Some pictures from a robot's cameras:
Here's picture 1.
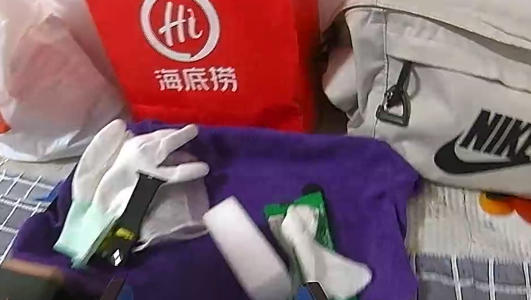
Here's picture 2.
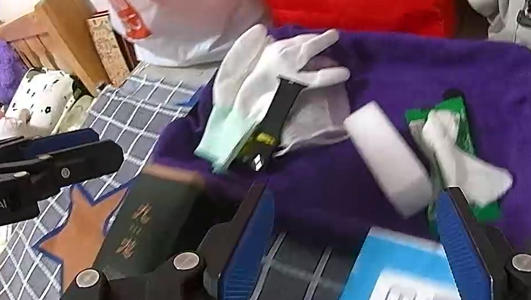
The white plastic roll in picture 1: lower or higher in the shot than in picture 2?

lower

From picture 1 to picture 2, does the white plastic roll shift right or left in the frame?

right

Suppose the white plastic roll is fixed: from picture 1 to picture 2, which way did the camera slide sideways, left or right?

left

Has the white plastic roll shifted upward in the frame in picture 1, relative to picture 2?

no

